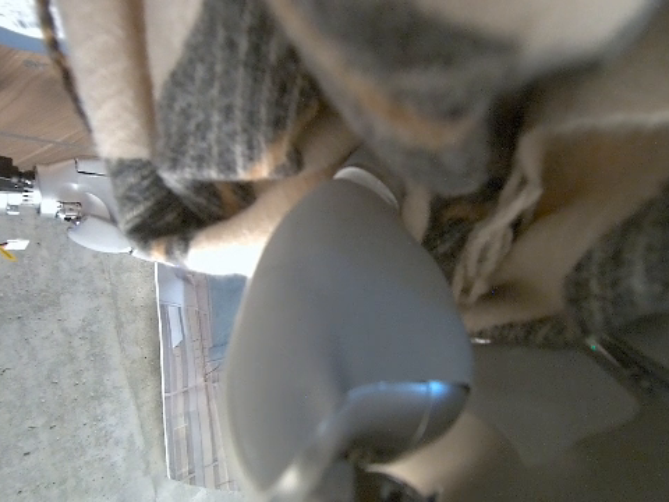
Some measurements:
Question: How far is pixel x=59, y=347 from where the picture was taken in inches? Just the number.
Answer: 33.9

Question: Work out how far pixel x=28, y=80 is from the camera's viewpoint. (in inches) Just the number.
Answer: 20.0

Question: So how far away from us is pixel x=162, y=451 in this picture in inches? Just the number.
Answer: 39.6

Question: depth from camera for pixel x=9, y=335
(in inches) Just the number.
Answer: 31.4

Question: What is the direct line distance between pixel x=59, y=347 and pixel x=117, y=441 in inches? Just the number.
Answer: 11.1

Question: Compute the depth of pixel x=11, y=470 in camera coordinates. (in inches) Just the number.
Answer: 30.1

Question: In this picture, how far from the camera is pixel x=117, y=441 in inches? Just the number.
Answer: 36.4

